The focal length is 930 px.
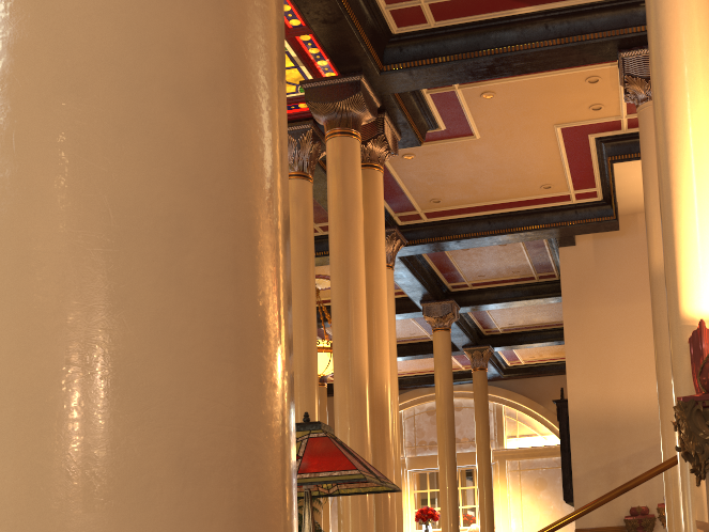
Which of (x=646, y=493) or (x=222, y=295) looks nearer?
(x=222, y=295)

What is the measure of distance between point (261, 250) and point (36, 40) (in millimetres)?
186

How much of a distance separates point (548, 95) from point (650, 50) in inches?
236

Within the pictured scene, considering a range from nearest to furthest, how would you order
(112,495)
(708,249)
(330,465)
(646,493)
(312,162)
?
1. (112,495)
2. (330,465)
3. (708,249)
4. (312,162)
5. (646,493)

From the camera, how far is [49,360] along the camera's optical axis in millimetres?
575

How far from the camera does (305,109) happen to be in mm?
11339

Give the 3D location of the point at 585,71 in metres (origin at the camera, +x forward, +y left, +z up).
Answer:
(10.54, -2.49, 2.12)

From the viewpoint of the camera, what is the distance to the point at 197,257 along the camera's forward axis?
64cm

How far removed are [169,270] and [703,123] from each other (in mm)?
4675

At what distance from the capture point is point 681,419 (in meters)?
2.79

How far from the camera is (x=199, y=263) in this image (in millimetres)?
643

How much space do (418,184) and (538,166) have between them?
5.54ft

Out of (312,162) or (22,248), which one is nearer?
(22,248)

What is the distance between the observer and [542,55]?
9.64 meters

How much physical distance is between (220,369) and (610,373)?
1431 centimetres

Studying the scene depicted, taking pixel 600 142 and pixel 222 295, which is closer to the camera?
pixel 222 295

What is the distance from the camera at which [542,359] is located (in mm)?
24552

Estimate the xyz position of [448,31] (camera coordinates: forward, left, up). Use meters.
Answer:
(9.75, -0.91, 2.27)

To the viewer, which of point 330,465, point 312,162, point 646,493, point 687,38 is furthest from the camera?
point 646,493

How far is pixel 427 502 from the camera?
25647 millimetres

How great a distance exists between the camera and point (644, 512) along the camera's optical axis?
13.1 meters

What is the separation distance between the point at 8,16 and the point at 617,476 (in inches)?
559

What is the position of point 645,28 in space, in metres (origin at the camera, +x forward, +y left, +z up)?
(9.27, -2.76, 2.27)
